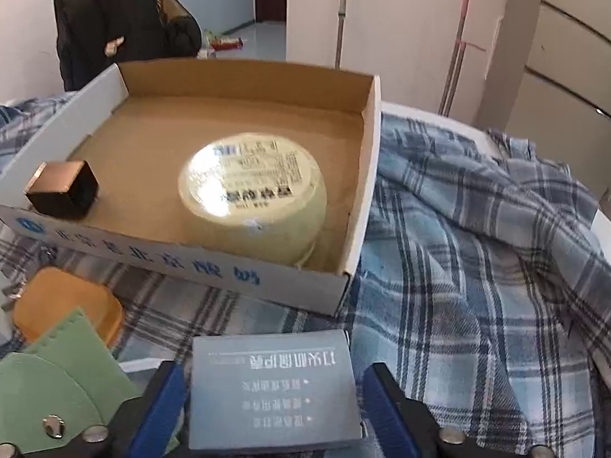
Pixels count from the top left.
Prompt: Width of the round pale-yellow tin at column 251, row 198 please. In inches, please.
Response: Approx. 2.7 in.

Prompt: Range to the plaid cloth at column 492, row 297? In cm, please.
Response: Approx. 16.6 cm.

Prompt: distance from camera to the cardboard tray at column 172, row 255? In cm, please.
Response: Approx. 14.9 cm.

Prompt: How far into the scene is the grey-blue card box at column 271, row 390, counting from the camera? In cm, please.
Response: Approx. 12.0 cm.

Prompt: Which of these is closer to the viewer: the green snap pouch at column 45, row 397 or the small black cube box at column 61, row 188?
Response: The green snap pouch.

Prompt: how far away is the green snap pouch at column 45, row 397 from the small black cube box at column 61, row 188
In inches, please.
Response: Approx. 5.1 in.

